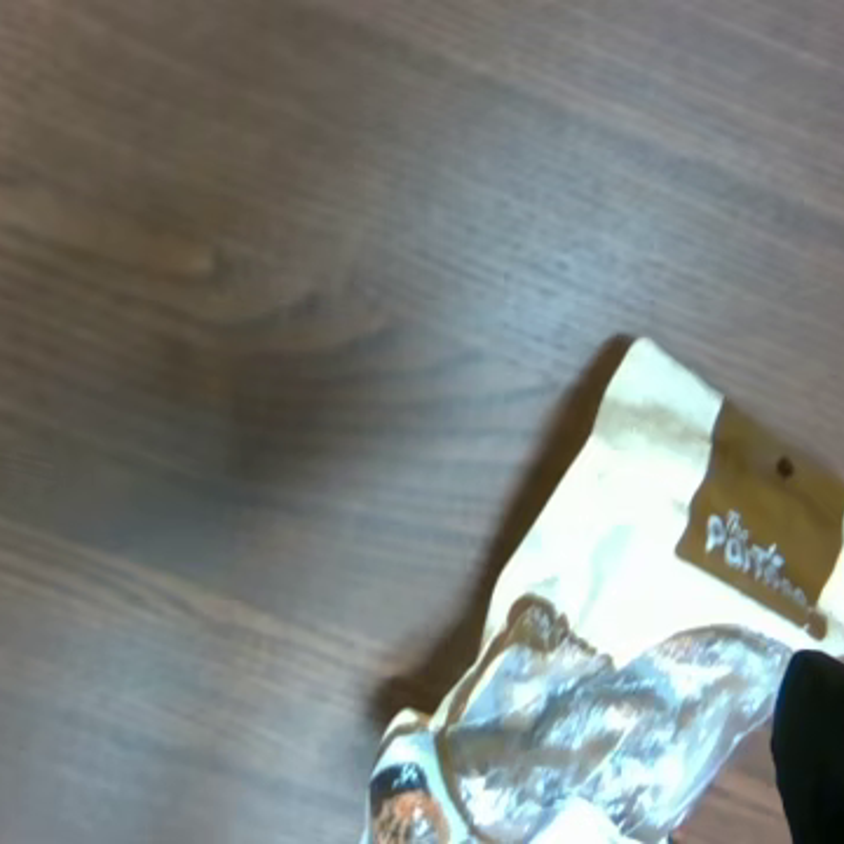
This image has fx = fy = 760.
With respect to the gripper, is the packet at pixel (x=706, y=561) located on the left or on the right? right
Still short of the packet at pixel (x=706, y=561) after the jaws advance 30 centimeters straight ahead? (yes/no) No.
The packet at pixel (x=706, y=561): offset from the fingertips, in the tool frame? Right 12.3 centimeters / down 8.8 centimeters / forward 14.7 centimeters.
